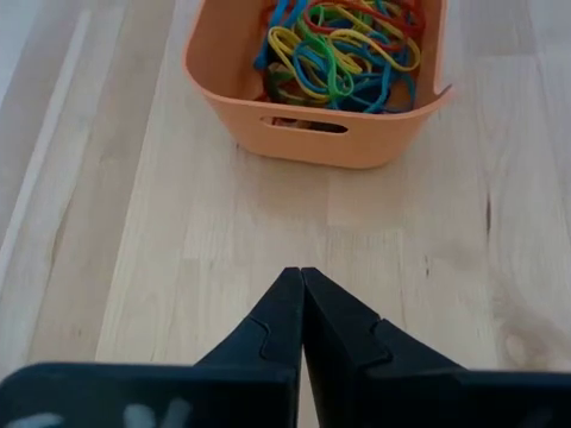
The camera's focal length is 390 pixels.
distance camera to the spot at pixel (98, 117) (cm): 29.7
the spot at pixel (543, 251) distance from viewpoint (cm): 23.6
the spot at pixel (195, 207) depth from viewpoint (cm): 26.2
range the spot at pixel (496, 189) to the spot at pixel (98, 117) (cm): 29.2
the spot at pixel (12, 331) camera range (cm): 23.8
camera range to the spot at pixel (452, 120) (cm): 27.2
